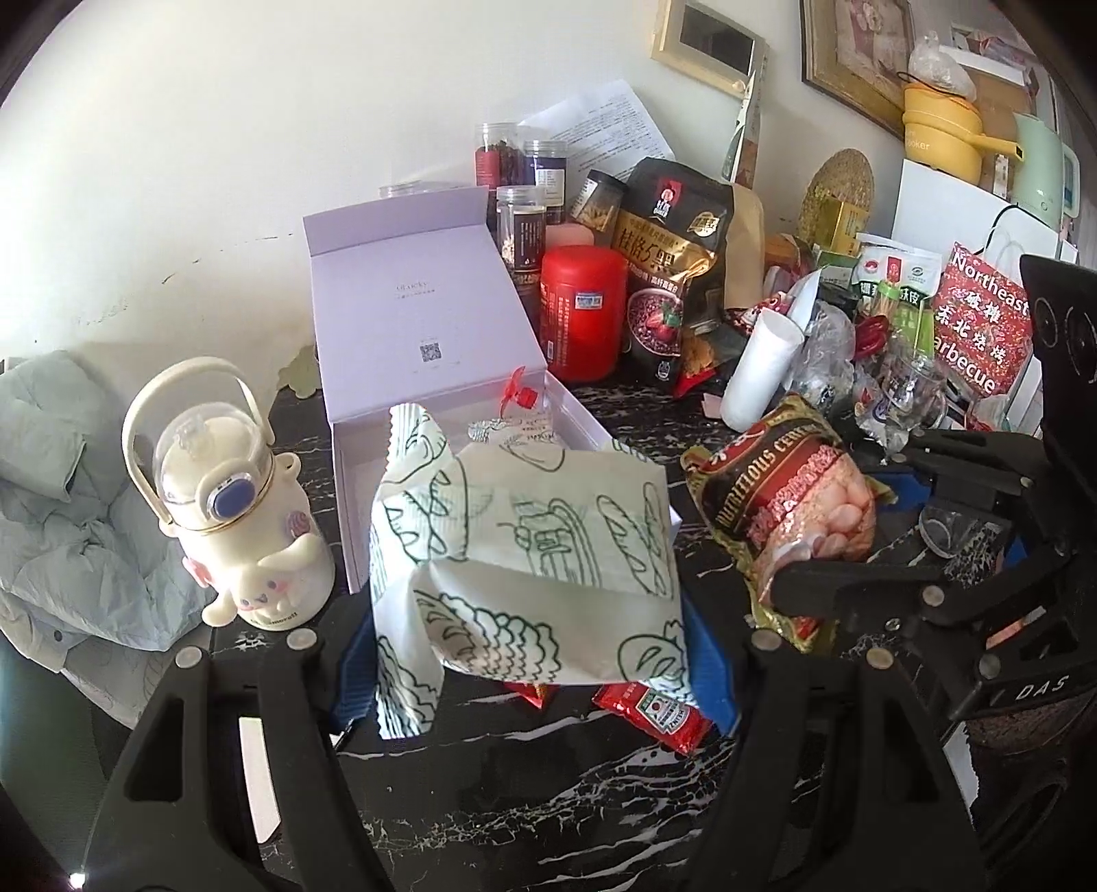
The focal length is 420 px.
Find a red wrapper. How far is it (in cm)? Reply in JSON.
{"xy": [660, 716], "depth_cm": 21.6}
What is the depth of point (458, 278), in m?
0.443
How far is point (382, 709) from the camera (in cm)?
7.5
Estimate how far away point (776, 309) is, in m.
0.438
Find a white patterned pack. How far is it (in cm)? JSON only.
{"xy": [523, 558], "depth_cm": 7.6}
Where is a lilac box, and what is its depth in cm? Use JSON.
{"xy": [420, 317], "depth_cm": 41.5}
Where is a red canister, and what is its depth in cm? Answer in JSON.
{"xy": [581, 276], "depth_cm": 43.0}
